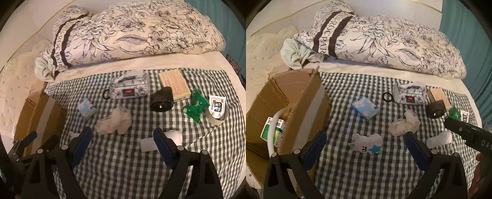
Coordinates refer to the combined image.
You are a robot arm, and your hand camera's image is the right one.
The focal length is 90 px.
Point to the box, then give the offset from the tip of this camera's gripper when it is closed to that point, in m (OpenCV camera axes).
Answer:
[292,98], offset (-0.273, -0.061, 0.146)

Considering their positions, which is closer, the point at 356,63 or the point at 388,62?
the point at 388,62

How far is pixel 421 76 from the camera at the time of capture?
1.354 ft

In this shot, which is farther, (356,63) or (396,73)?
(356,63)

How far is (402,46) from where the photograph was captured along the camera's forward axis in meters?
0.34

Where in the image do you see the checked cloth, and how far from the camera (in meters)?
(369, 176), 0.179 meters

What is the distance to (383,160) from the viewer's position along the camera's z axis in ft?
0.66

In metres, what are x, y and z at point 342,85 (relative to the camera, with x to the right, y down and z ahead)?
(-0.092, -0.077, 0.363)

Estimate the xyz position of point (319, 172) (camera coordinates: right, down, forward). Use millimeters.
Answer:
(-118, 173, 177)

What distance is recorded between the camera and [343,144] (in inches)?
8.94

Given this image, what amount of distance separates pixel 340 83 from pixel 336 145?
0.24 m

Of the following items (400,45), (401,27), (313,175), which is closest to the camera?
(313,175)

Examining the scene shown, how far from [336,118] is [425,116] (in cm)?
29.1

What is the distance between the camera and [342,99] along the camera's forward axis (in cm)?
31.2

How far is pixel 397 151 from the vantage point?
21.3 centimetres

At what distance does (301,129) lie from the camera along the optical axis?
0.432ft

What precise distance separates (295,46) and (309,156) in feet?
2.20

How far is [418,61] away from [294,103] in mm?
568

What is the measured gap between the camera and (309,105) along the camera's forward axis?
0.16 meters
